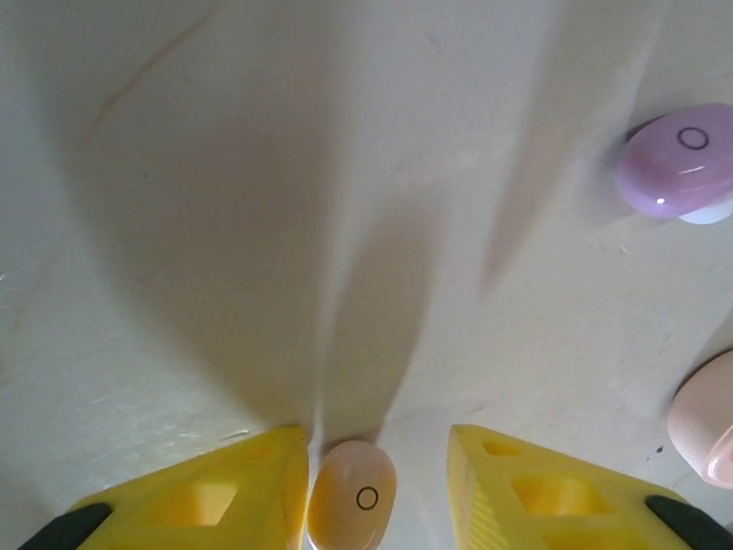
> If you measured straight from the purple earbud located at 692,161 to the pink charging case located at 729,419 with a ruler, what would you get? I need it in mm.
Approx. 85 millimeters.
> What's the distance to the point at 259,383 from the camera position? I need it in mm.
Approx. 82 millimeters.
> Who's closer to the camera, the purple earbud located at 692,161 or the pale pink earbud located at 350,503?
The purple earbud.
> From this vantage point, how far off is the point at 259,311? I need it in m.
Approx. 0.074 meters.
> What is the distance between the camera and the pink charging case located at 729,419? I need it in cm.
Approx. 12.1 centimeters.
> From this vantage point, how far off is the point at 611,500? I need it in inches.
Approx. 2.5 inches.
